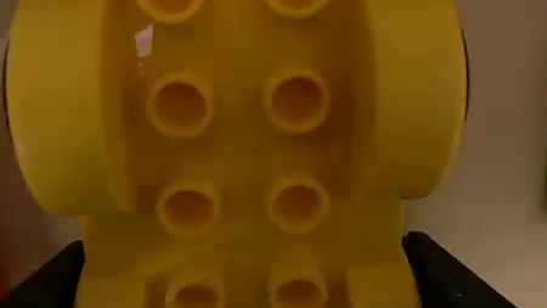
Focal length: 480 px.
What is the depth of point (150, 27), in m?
0.061
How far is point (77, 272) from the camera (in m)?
0.076
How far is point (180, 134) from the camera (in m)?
0.061
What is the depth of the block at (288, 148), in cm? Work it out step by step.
Real span ≈ 5.3 cm
Edges: (15, 148), (455, 148)
Span in the image = 455 - 15 = 440 px
Depth = focal length × real span / span in the image = 480 × 5.3 / 440 = 5.8 cm
